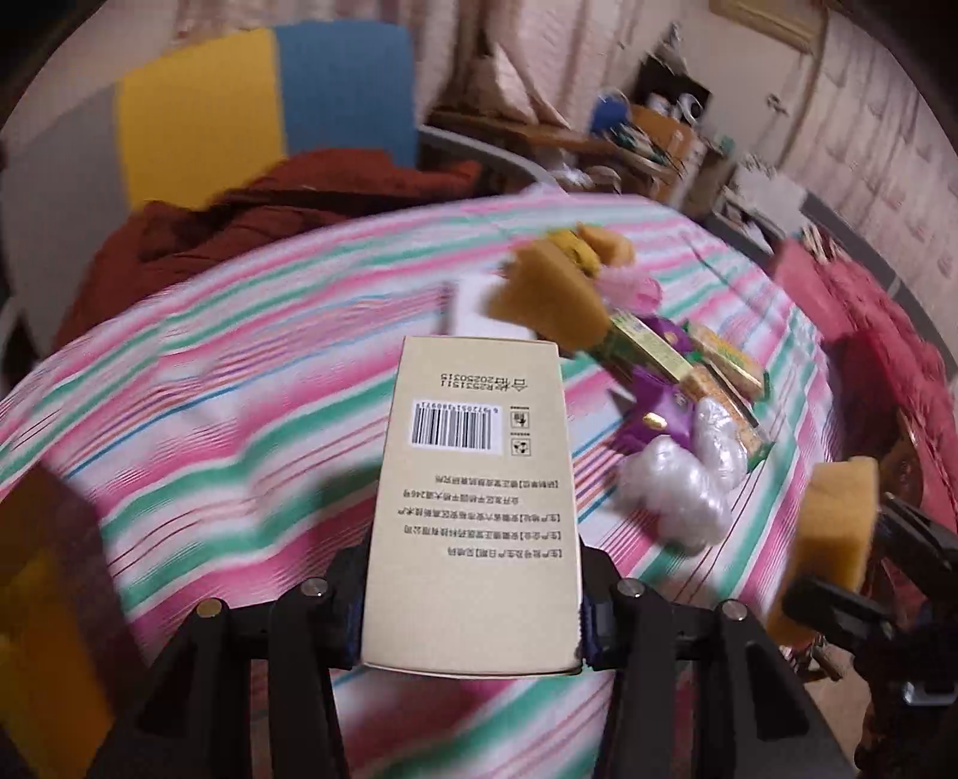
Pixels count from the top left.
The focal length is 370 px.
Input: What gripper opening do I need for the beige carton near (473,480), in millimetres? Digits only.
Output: 50
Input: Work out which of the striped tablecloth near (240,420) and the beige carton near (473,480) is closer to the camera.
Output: beige carton
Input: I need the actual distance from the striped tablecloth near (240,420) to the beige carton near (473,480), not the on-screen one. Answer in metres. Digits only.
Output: 0.175
